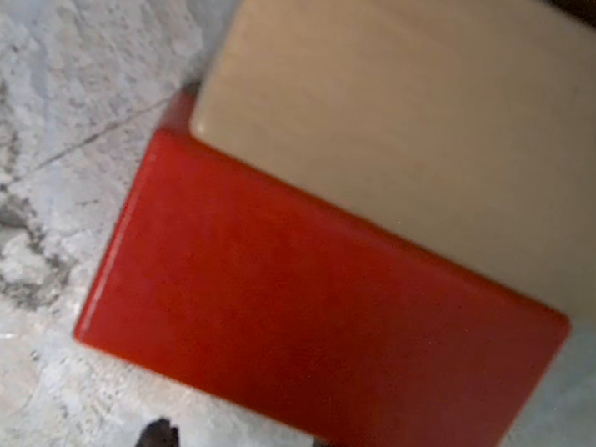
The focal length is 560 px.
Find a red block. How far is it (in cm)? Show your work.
Position in the image: (314, 309)
Edges: (257, 412), (368, 223)
Size in the image = √((368 − 257)² + (412 − 223)²) = 219 px
Actual size ≈ 3.2 cm
Distance = focal length × actual size / size in the image = 560 × 3.2 / 219 = 8.2 cm
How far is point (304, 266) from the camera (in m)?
0.08
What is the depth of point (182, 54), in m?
0.09
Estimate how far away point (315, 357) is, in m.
0.08
